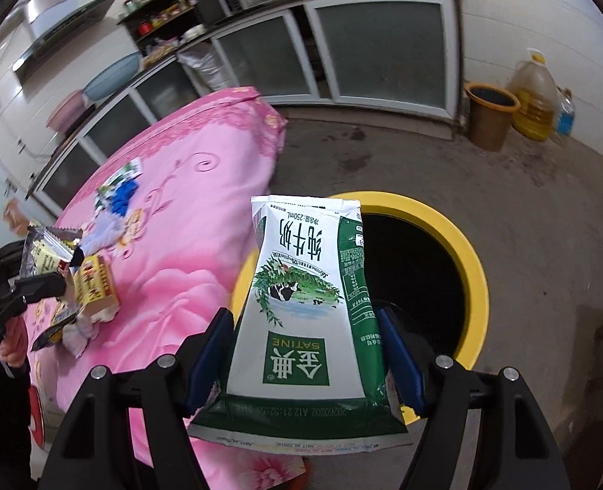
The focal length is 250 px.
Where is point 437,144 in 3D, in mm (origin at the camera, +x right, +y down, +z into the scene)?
(632, -471, 986)

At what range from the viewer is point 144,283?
10.69 inches

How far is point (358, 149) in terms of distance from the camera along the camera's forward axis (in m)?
1.109

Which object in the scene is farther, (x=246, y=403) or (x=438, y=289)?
(x=438, y=289)

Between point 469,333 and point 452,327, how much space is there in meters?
0.047

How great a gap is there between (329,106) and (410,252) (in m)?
1.191

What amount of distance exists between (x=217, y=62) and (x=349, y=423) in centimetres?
190.8

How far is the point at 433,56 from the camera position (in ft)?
2.197

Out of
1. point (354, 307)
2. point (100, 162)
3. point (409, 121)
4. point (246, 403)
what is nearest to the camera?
point (246, 403)

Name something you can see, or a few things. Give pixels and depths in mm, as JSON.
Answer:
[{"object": "pink tablecloth", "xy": [182, 266], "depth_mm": 267}, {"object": "yellow box", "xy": [97, 286], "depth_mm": 249}]

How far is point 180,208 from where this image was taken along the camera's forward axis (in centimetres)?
33.3

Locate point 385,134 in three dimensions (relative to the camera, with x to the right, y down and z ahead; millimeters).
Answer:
(418, -551, 1116)

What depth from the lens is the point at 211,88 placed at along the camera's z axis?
5.095 ft

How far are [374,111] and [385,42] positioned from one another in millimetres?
397

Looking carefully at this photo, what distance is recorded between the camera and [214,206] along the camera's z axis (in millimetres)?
327

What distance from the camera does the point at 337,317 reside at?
11.0 cm

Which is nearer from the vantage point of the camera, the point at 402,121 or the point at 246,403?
the point at 246,403

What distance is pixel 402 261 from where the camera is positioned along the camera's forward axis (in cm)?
33.0
